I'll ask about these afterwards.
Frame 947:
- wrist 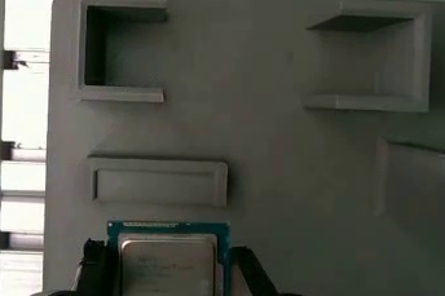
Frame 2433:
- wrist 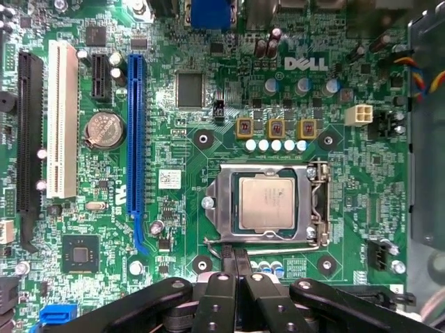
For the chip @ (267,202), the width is 3.2 cm.
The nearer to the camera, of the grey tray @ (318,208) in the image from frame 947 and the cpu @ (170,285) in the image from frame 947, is the cpu.
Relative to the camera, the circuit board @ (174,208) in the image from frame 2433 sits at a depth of 16.4 cm.
